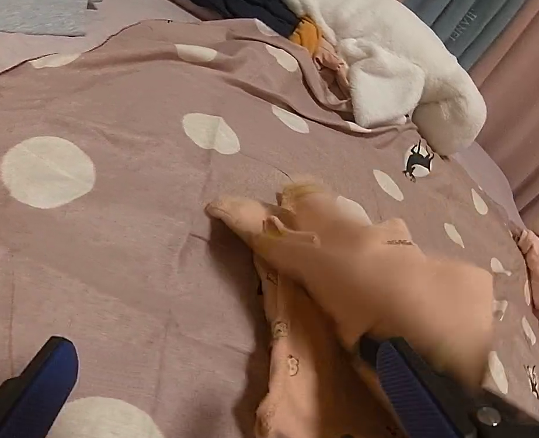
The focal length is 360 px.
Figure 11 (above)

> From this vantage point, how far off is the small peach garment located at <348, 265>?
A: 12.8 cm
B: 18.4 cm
B
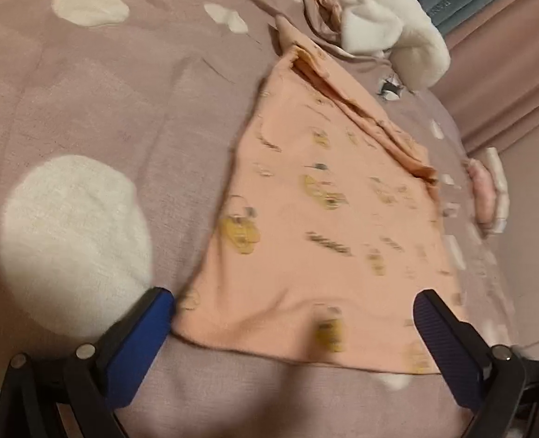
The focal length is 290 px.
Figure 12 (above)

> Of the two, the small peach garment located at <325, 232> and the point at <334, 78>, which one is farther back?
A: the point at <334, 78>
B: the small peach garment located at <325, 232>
A
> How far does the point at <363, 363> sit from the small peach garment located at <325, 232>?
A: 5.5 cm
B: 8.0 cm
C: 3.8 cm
B
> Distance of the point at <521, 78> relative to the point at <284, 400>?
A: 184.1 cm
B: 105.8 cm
A
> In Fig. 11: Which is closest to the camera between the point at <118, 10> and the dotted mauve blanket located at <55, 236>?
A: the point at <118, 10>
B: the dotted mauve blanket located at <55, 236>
B
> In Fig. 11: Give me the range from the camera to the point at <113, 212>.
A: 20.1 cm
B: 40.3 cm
A
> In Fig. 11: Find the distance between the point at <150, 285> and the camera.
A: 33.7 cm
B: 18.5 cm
B
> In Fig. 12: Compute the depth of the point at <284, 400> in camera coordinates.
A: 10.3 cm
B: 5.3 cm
A
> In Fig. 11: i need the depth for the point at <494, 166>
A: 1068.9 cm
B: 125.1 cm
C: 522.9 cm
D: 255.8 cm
B
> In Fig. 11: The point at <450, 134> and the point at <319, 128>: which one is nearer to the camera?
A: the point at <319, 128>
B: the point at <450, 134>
A
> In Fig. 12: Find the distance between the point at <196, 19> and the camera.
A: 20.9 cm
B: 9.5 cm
A
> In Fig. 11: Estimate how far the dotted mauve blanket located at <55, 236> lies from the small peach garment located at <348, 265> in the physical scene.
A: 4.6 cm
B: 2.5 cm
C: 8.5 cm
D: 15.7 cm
D
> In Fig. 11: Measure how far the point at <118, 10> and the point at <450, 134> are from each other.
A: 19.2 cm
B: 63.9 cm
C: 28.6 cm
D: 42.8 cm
B
